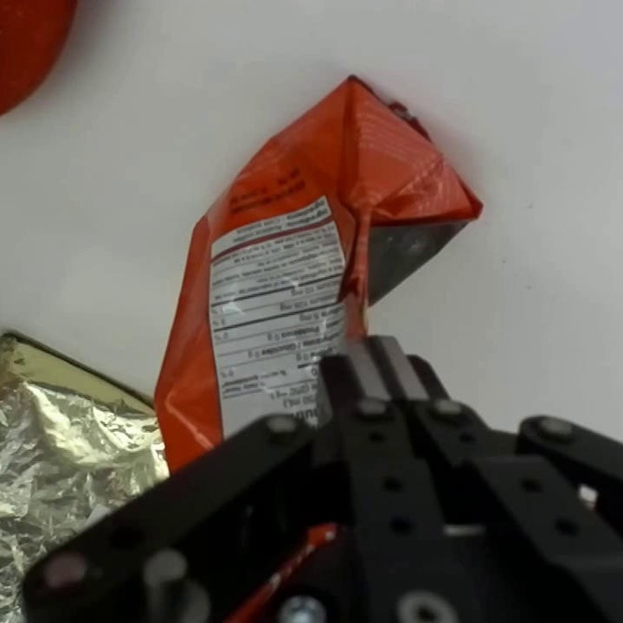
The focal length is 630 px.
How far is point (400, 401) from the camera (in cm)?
13.7
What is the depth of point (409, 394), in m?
0.139
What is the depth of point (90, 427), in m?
0.458
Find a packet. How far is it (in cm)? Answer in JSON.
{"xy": [351, 176], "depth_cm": 18.3}
